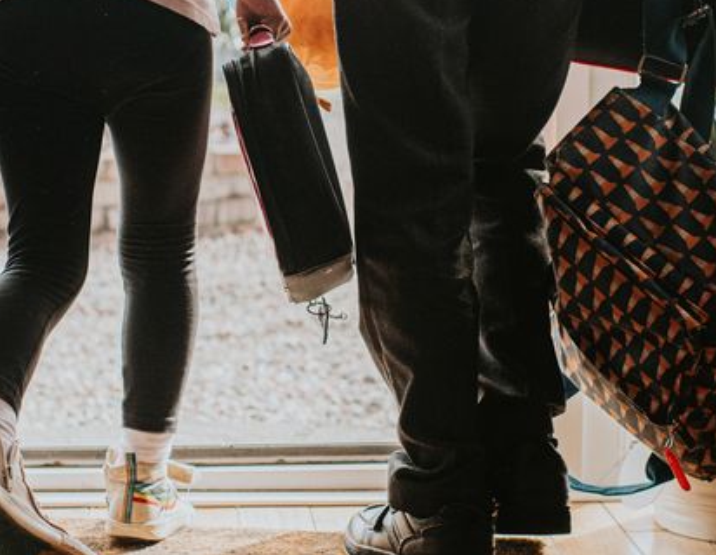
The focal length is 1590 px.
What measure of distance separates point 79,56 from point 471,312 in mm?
535

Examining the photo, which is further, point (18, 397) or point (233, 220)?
point (233, 220)

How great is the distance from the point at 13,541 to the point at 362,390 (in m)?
2.08

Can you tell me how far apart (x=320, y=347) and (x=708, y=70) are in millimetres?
2182

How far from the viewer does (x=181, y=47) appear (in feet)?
5.96

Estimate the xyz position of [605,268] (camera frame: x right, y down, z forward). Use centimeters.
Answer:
(26, -1, 172)

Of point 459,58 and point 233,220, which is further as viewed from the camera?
point 233,220

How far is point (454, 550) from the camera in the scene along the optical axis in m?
1.87

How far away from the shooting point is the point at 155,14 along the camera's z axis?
1791 millimetres

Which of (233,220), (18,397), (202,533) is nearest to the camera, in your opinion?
(18,397)

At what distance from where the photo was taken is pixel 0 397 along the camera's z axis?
172cm

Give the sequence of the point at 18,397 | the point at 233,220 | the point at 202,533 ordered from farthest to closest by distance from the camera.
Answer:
the point at 233,220 → the point at 202,533 → the point at 18,397

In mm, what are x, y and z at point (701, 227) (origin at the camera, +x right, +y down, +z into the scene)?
(366, -55, 1722)

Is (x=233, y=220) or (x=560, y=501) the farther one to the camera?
(x=233, y=220)

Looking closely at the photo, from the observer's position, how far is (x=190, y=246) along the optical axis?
195 centimetres

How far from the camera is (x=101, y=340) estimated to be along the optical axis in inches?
158

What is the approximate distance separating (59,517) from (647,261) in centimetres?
96

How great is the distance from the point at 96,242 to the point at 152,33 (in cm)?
282

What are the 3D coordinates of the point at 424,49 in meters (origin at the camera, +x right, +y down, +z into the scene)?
(0.07, -0.25, 1.73)

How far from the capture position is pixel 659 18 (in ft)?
5.79

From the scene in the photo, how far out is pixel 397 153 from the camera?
177cm

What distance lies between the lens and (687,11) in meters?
1.78

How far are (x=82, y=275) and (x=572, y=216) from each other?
58 cm
